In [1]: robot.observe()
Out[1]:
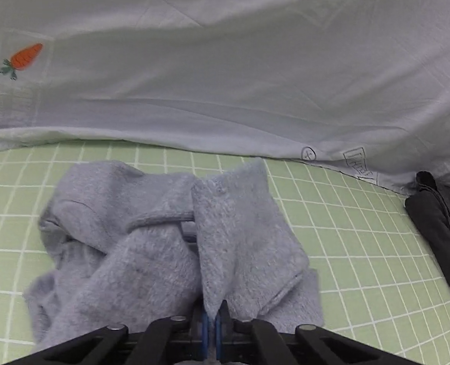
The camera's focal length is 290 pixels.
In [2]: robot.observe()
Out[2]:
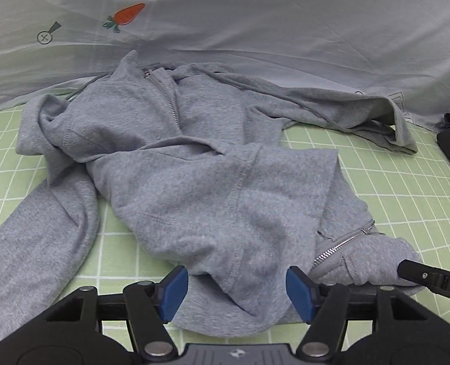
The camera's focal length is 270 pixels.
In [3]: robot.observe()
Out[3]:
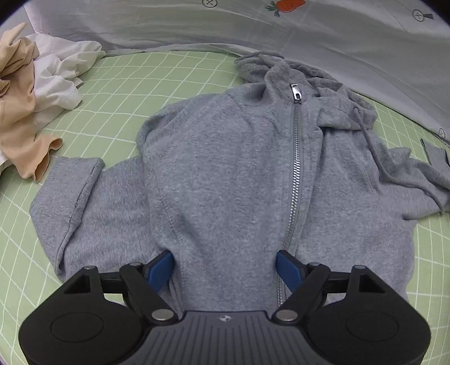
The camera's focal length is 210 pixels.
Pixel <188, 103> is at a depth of 21.3 cm.
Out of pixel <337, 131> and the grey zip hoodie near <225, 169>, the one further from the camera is pixel <337, 131>.
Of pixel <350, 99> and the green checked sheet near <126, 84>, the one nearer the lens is pixel <350, 99>.
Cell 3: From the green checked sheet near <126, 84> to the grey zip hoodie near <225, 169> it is 27.7 cm.
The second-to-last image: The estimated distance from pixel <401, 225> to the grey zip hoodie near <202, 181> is 27.3 cm.
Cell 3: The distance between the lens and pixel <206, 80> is 29.0 cm.
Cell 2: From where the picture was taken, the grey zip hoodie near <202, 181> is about 22.8 cm away.
